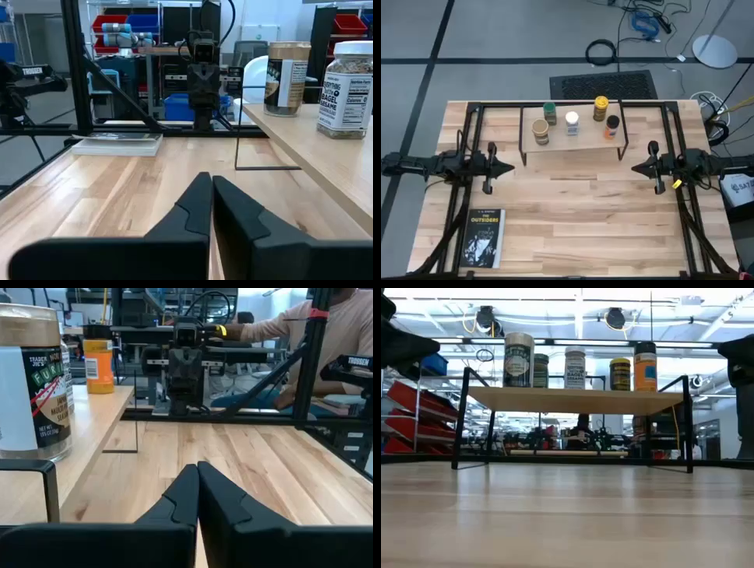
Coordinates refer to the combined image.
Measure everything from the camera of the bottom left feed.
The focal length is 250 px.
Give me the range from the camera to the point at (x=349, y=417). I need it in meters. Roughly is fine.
0.84m
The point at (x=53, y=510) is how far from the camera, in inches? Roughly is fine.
6in
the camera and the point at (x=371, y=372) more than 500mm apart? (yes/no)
yes
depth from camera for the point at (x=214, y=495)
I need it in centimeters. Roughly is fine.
7cm
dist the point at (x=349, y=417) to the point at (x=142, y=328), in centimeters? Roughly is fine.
92cm
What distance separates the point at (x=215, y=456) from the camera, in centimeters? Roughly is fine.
53cm
